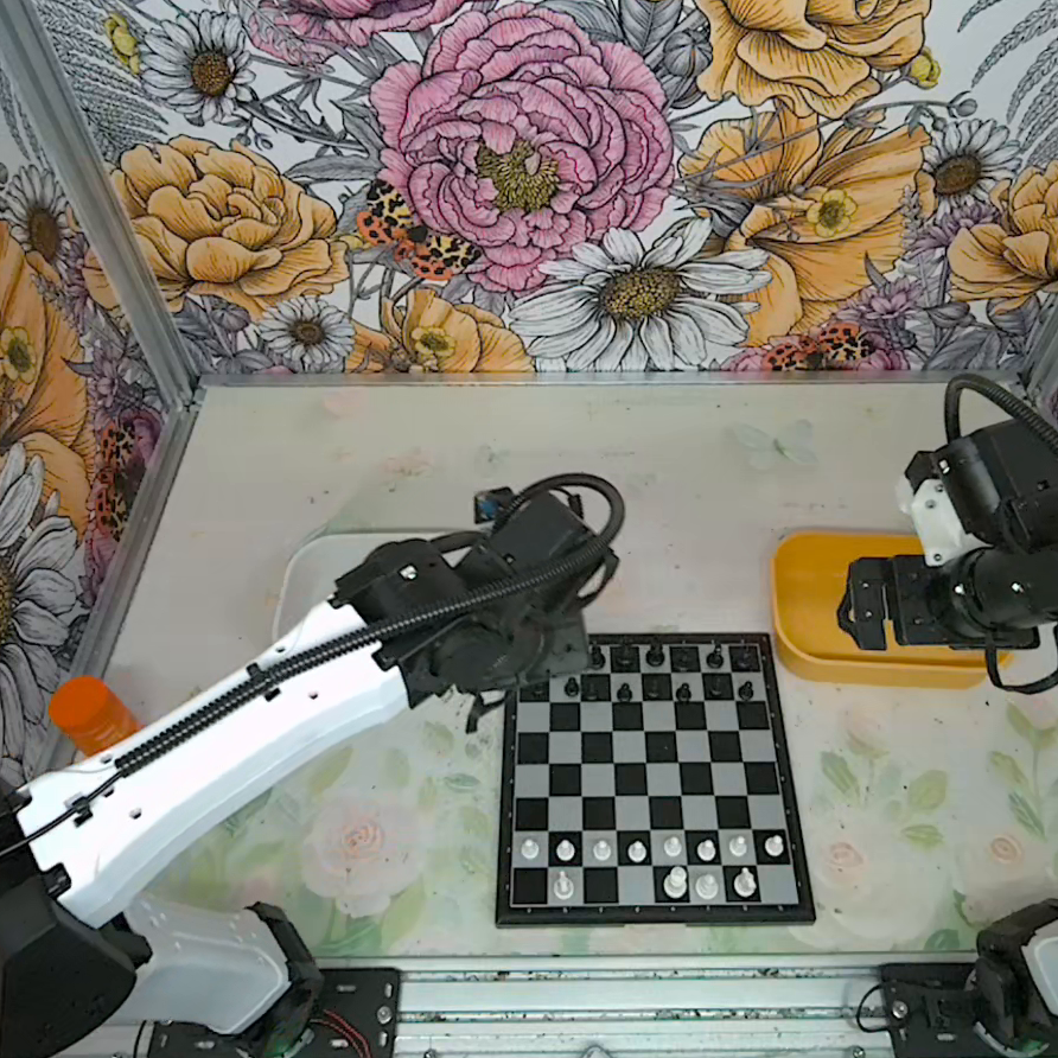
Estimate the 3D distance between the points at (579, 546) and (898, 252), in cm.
77.6
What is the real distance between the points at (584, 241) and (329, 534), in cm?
47.6
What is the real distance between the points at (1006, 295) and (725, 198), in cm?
42.1
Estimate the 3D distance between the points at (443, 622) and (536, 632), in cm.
13.9
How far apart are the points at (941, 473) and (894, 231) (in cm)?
61.5
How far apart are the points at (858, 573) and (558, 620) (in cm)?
22.6
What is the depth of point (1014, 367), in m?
1.289
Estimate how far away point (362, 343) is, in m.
1.252
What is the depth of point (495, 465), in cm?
115.8
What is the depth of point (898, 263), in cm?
115.4
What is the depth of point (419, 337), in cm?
124.7
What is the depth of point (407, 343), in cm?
124.9
